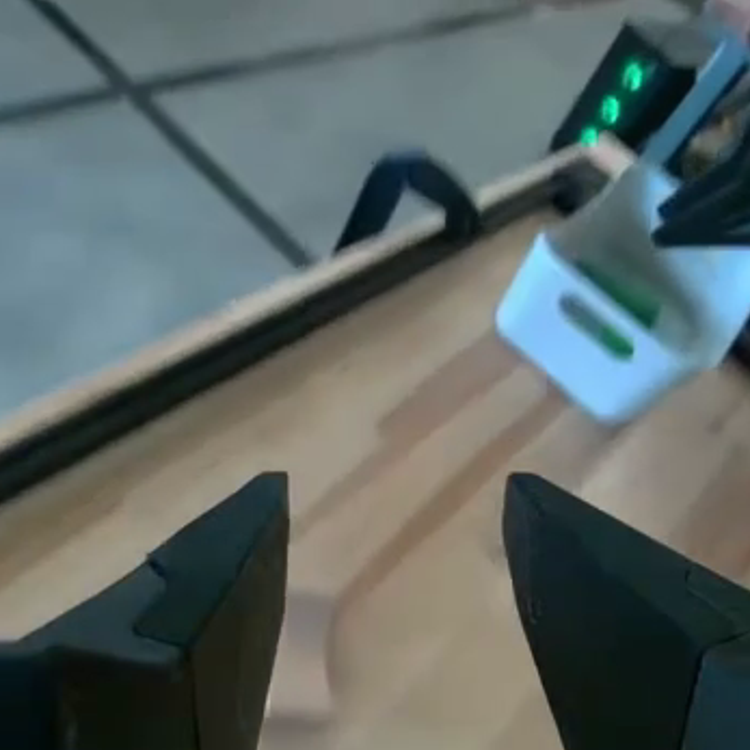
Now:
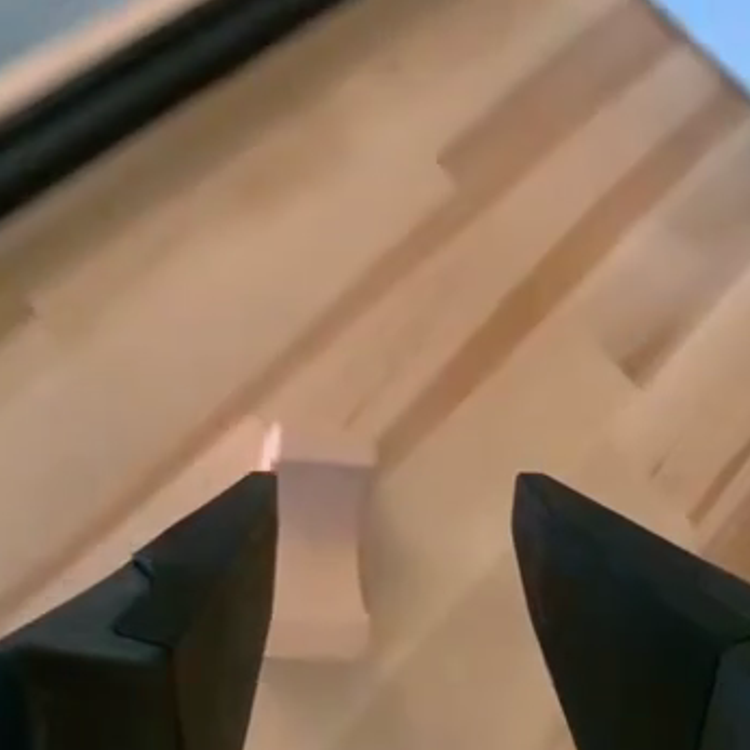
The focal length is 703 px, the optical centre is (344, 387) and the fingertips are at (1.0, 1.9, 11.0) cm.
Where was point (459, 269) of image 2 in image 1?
[387, 492]
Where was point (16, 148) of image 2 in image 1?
[98, 420]
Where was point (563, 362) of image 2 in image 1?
[454, 555]
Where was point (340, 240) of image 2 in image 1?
[313, 470]
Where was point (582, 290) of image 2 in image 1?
[465, 510]
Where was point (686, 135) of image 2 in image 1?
[529, 417]
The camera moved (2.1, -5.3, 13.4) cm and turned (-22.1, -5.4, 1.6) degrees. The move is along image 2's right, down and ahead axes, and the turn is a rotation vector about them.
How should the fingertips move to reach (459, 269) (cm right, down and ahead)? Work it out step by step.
Same point in image 1: (387, 492)
Lens distortion: small
Without the rotation = (387, 492) rotated by (22.1, 5.4, -1.6) degrees = (455, 214)
Shift in y = 214 - 269 = -55 px
Pixels from centre = 214 - 387 = -173 px
Depth = (focal length · move down - pixels from centre · move ahead) / shift = (703 · (-5.3) - (-173) · 13.4) / (-55) = (-3725.9 - (-2318.2)) / (-55) = -1407.7 / (-55) = 25.6 cm
Right of the camera = (x - centre x) · depth / focal length = (459 - 344) · 25.6 / 703 = 4.2 cm
Down from the camera = (y - centre y) · depth / focal length = (269 - 387) · 25.6 / 703 = -4.3 cm
Offset = (right, down, depth) - fingertips = (4.2, -4.3, 25.6) - (1.0, 1.9, 11.0) = (3.2, -6.2, 14.6) cm
Between the fingers? no
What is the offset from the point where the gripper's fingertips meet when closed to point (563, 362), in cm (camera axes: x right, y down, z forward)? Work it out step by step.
Same point in image 1: (454, 555)
Lens distortion: small
Without the rotation = (454, 555) rotated by (22.1, 5.4, -1.6) degrees = (522, 276)
Shift in y = 276 - 362 = -86 px
Pixels from centre = 276 - 387 = -111 px
Depth = (focal length · move down - pixels from centre · move ahead) / shift = (703 · (-5.3) - (-111) · 13.4) / (-86) = (-3725.9 - (-1487.4)) / (-86) = -2238.5 / (-86) = 26.0 cm
Right of the camera = (x - centre x) · depth / focal length = (563 - 344) · 26.0 / 703 = 8.1 cm
Down from the camera = (y - centre y) · depth / focal length = (362 - 387) · 26.0 / 703 = -0.9 cm
Offset = (right, down, depth) - fingertips = (8.1, -0.9, 26.0) - (1.0, 1.9, 11.0) = (7.1, -2.8, 15.0) cm
Between the fingers? no
